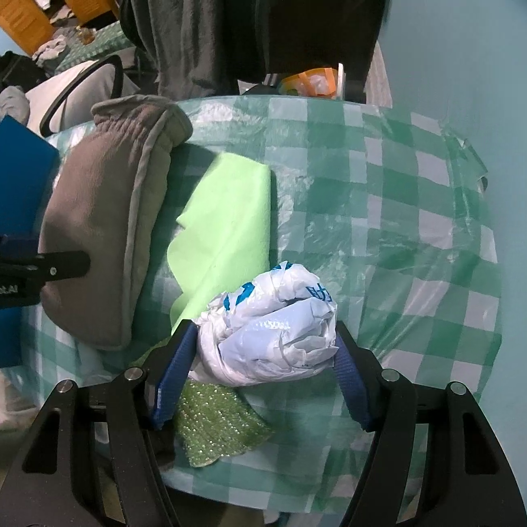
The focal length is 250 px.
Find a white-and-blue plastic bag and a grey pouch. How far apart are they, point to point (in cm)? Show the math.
White-and-blue plastic bag: pixel (270, 330), depth ~ 9.6 cm
Grey pouch: pixel (106, 202), depth ~ 14.7 cm
Gap across the image ~ 13.1 cm
Depth gap = 14.7 - 9.6 = 5.1 cm
Straight-line distance = sqrt(gap across the image**2 + depth gap**2) = sqrt(13.1**2 + 5.1**2) = 14.1 cm
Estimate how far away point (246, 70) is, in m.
0.36
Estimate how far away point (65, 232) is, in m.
0.14
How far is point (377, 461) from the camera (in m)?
0.04
